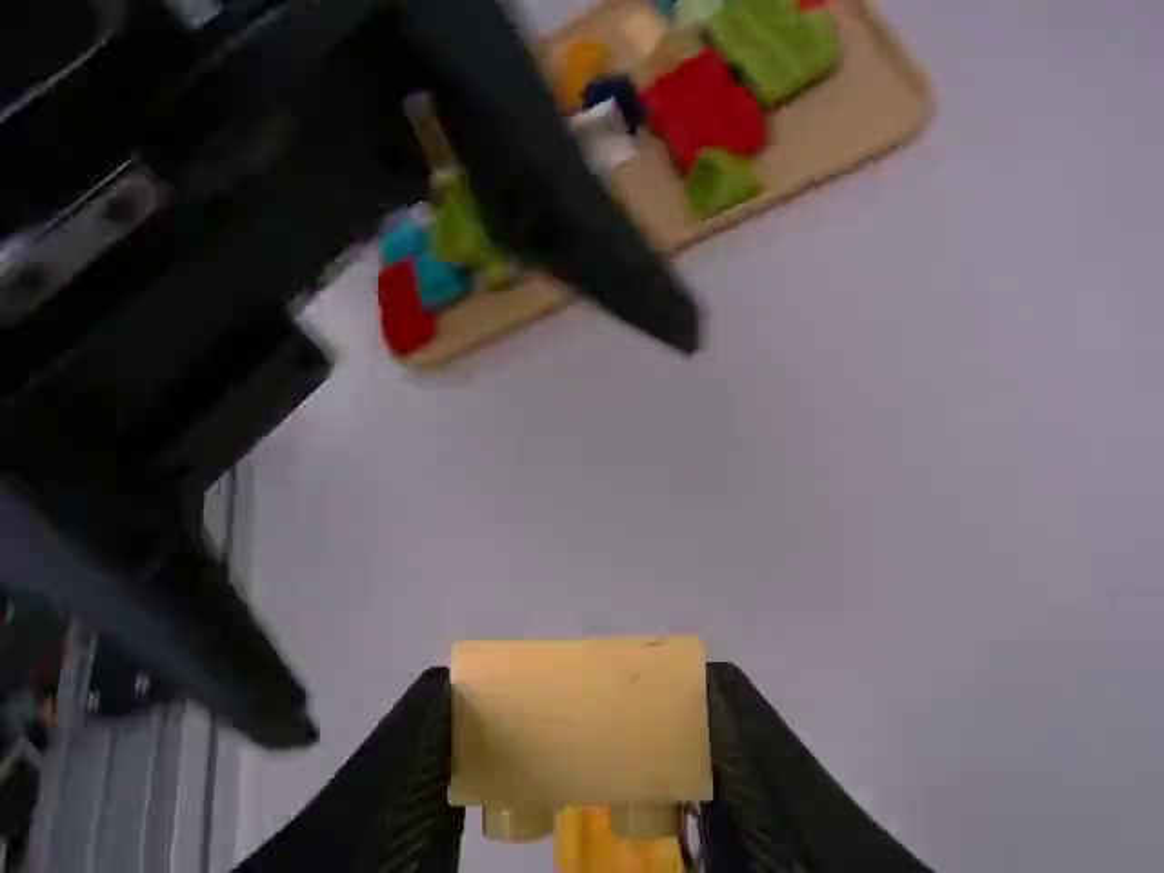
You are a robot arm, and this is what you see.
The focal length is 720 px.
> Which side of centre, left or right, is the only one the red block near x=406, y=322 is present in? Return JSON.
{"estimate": "left"}
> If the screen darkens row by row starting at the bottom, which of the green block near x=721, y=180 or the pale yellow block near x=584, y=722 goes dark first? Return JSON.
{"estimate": "the pale yellow block"}
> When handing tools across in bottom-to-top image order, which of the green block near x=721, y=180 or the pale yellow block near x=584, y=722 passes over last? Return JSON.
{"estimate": "the green block"}
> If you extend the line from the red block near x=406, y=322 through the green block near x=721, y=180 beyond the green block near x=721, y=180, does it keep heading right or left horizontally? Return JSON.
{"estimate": "right"}
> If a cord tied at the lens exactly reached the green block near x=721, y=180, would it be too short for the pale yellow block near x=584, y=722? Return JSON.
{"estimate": "no"}
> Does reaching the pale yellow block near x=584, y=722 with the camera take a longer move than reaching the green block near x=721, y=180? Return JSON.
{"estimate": "no"}
